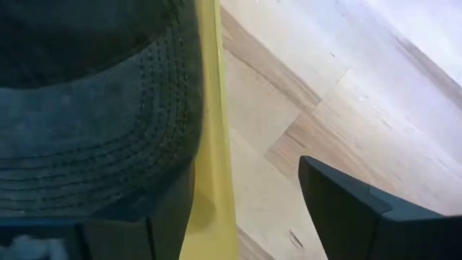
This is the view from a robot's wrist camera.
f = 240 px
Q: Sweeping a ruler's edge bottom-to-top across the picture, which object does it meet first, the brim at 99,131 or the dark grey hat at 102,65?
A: The brim
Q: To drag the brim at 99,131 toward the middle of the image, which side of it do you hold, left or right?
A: Right
